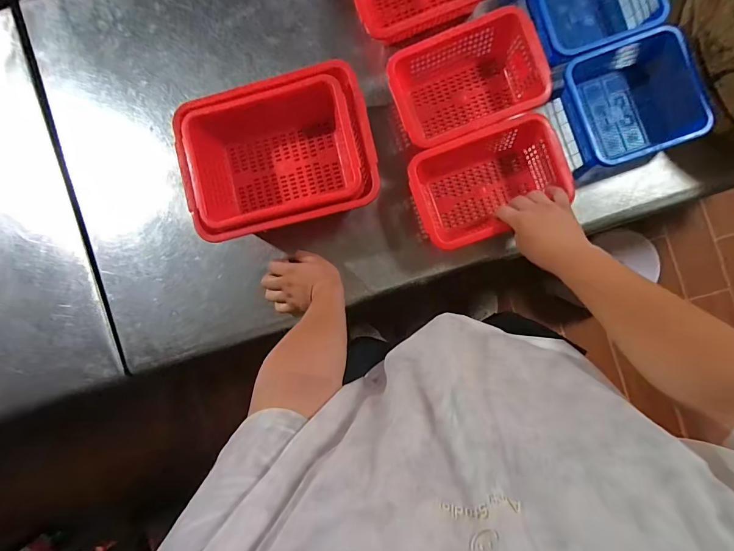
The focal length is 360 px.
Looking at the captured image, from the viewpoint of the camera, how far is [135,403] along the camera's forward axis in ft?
2.32

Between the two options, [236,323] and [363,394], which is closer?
[363,394]

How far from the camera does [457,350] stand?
0.37 metres

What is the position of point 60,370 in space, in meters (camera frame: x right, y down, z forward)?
(-0.620, 0.193, 0.735)

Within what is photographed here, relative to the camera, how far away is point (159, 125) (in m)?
0.71

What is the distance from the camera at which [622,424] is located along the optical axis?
0.746ft

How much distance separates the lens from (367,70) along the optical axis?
69.0 cm

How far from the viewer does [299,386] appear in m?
0.40

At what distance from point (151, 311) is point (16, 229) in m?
0.34

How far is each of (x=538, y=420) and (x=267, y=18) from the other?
780mm

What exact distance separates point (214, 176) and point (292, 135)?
153mm

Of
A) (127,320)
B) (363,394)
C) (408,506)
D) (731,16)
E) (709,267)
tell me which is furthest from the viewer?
(709,267)

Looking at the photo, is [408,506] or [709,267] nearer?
[408,506]

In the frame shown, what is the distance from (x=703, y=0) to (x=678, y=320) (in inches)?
21.63

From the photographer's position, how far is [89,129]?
71.2 centimetres

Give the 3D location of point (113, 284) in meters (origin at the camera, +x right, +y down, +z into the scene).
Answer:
(-0.483, 0.018, 0.694)

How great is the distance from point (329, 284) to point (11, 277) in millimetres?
665

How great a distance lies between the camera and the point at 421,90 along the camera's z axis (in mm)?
632

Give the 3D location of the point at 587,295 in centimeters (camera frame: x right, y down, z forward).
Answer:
(27.3, 2.5, 45.1)

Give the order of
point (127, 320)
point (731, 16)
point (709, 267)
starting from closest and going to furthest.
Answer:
1. point (731, 16)
2. point (127, 320)
3. point (709, 267)

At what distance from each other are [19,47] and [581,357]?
3.895 ft

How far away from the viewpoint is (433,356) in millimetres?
401
